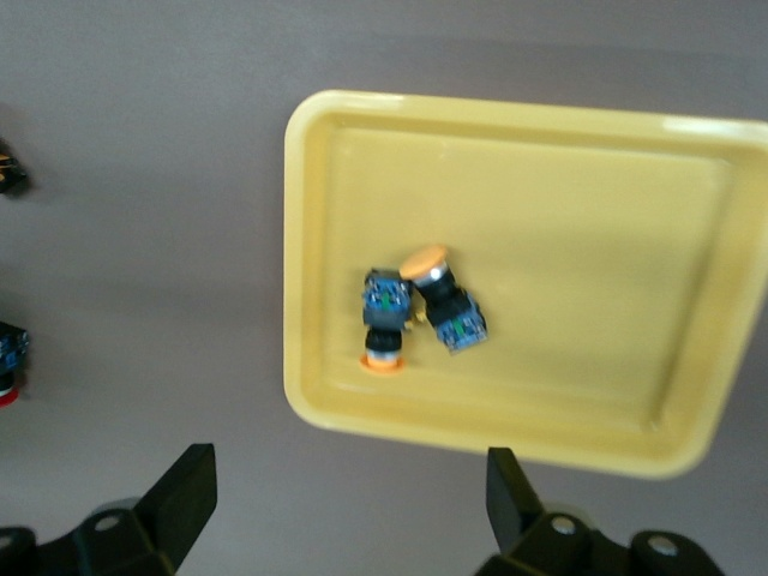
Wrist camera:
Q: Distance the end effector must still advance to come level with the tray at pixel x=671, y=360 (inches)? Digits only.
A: 7.6
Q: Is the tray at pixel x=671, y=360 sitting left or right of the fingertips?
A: right
